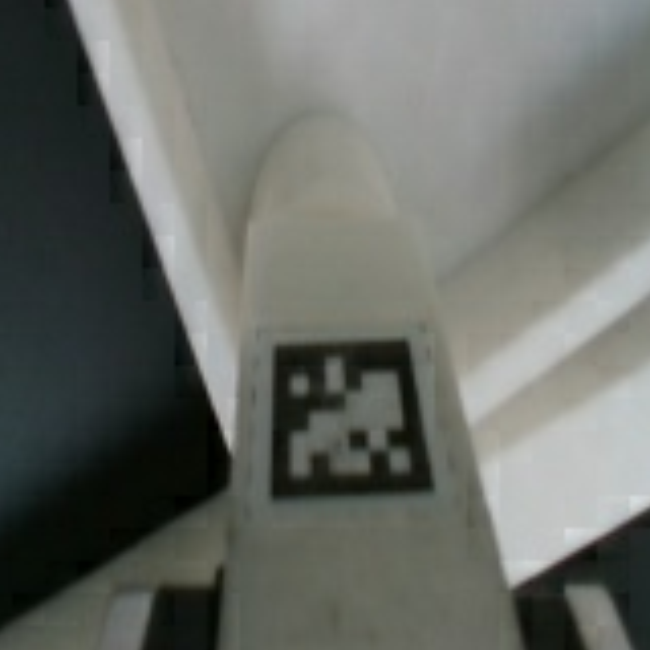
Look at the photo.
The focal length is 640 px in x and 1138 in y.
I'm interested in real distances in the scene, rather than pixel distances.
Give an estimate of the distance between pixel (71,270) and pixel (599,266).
11.5 centimetres
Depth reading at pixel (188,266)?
11.9 centimetres
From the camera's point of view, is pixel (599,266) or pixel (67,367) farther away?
pixel (67,367)
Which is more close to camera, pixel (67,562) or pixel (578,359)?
pixel (578,359)
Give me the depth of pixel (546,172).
14.7 centimetres
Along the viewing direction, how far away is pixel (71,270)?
14.8 centimetres
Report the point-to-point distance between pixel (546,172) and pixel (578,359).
2.9 centimetres
